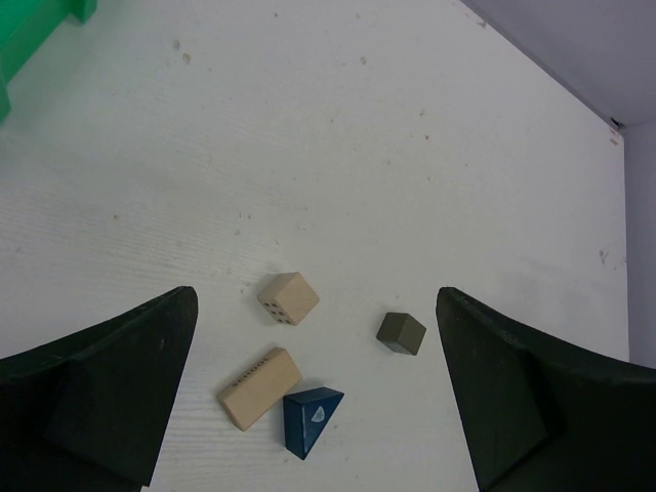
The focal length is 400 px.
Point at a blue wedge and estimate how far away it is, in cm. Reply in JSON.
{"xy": [310, 420], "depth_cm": 29.8}
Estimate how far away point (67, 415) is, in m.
0.078
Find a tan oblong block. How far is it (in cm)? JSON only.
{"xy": [258, 387], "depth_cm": 29.3}
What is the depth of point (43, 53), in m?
0.249
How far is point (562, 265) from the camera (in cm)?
59.3
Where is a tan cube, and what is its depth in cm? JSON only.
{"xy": [288, 297], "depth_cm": 29.8}
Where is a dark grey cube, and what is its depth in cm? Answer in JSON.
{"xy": [400, 332], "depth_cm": 36.0}
